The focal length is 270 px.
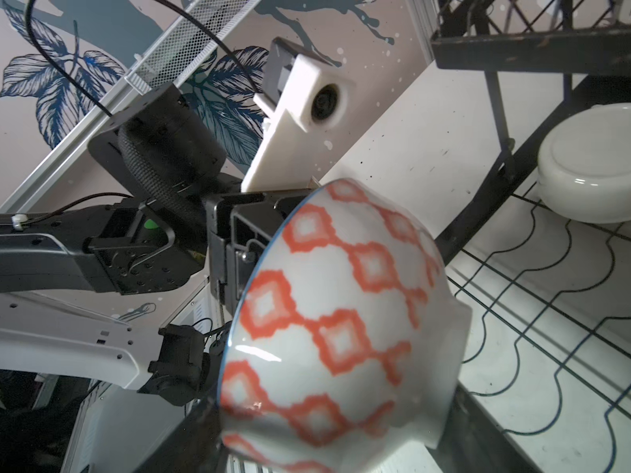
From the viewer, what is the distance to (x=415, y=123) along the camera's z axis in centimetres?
53.0

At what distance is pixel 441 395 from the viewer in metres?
0.076

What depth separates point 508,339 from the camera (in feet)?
0.812

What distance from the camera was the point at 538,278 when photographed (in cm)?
25.4

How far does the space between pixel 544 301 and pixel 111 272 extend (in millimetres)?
393

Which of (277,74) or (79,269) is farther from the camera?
(79,269)

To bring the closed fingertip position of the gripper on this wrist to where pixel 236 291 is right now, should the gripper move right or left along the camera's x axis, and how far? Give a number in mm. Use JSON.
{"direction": "left", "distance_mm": 51}

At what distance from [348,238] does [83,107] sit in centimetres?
61.6

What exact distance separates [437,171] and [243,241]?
39.1 cm

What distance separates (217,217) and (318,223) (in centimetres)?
9.8

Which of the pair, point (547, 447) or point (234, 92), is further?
point (234, 92)

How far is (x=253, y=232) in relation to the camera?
14.3cm

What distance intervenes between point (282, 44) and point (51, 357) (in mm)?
390

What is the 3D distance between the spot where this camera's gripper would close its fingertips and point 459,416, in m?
0.041

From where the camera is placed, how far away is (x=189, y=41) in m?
0.453

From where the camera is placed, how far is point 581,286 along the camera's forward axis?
0.755 ft

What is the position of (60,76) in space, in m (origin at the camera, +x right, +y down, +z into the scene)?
(-0.410, -0.243, 0.463)

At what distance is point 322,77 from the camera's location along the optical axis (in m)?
0.133

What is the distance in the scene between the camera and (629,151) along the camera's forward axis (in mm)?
212

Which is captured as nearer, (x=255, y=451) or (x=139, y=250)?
(x=255, y=451)

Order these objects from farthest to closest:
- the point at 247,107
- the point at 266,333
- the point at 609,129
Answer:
1. the point at 247,107
2. the point at 609,129
3. the point at 266,333

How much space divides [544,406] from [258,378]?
27.3 cm

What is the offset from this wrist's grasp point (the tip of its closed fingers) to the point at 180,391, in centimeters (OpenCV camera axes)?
(-19.1, 15.2, 29.2)

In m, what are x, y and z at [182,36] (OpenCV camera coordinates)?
(-0.214, -0.305, 0.447)

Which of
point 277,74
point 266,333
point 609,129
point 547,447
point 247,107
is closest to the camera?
point 266,333

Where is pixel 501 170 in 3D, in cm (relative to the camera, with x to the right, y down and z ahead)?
(21.0, -7.0, 28.2)

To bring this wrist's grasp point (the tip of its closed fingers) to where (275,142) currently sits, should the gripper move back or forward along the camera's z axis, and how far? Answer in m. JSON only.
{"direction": "forward", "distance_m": 0.063}
